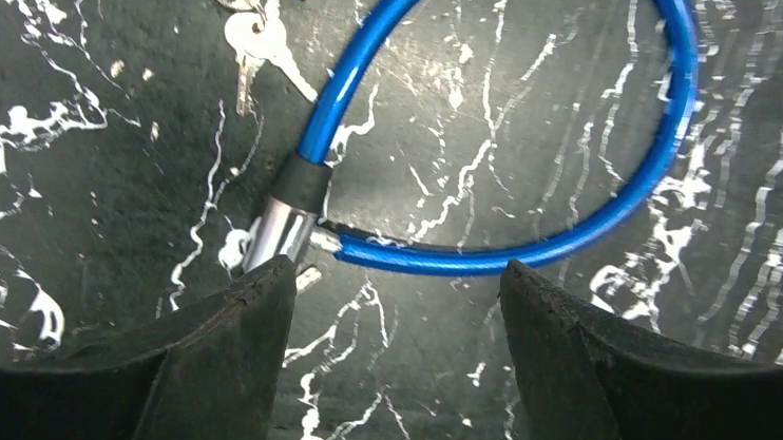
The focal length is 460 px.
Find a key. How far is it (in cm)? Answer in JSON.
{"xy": [245, 22], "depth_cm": 19.4}
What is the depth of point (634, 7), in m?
0.237
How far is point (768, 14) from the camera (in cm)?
25.7
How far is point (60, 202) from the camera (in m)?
0.197
